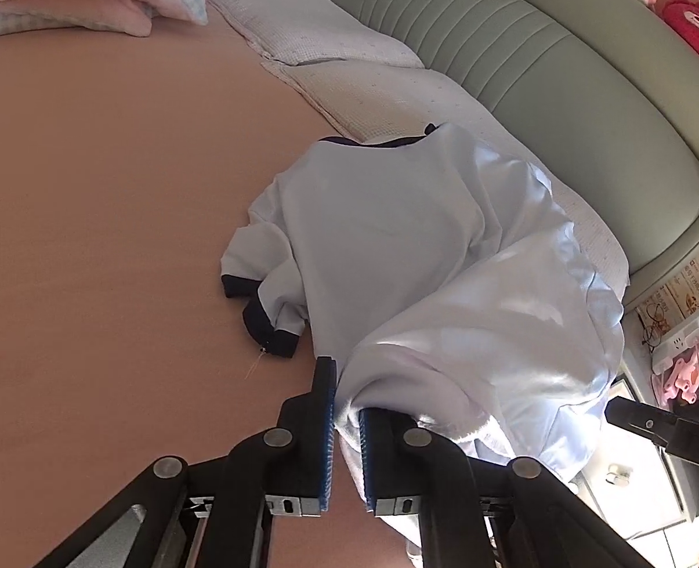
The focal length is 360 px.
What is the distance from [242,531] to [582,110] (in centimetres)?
80.2

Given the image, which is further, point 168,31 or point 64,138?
point 168,31

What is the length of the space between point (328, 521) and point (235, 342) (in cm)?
15.5

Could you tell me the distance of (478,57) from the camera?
2.151ft

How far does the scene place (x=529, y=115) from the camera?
0.629 metres

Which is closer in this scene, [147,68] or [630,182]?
[147,68]

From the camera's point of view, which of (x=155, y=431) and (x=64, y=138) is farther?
(x=64, y=138)

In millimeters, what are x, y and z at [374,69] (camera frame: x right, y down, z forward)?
(51, -422, 615)

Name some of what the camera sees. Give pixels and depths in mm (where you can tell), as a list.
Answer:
- pillows [350,69]: 591 mm
- shirt [397,225]

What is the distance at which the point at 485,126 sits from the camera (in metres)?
0.627

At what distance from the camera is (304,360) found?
0.954 ft

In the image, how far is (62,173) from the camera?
0.257 metres

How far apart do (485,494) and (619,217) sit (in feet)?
2.413

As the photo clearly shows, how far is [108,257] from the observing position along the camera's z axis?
24.9 centimetres

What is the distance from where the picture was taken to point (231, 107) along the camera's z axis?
44.4 cm

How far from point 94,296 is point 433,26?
892 millimetres

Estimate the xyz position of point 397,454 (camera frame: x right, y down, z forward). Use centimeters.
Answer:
(1.1, 4.1, 7.8)

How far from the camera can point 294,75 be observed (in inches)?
22.18
